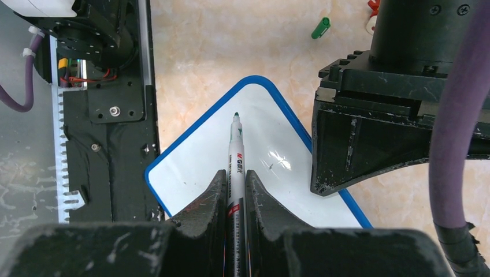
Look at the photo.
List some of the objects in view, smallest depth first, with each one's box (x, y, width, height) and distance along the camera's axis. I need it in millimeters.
1. blue-edged whiteboard: [145, 76, 226, 151]; 207 mm
2. green marker cap: [311, 17, 20, 22]; 332 mm

